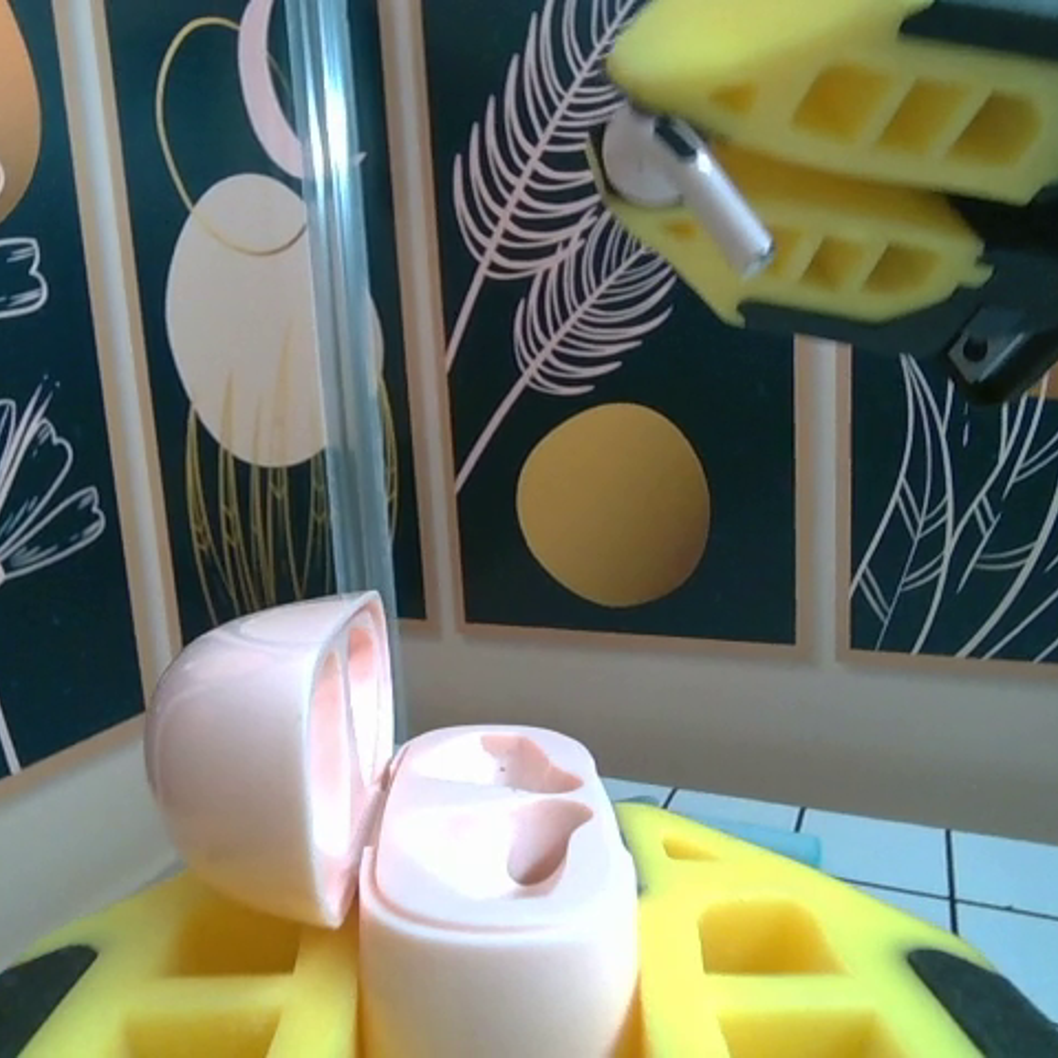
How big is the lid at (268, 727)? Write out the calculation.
Actual size ≈ 2.5 cm
Edges: (268, 611), (268, 911)
Size in the image = 911 − 611 = 300 px
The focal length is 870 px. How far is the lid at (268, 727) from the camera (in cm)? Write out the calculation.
Depth = focal length × actual size / size in the image = 870 × 2.5 / 300 = 7.2 cm
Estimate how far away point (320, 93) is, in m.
0.79
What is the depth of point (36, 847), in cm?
56.6
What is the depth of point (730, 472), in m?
0.72
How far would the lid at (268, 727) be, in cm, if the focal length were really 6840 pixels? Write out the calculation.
Depth = focal length × actual size / size in the image = 6840 × 2.5 / 300 = 57.0 cm
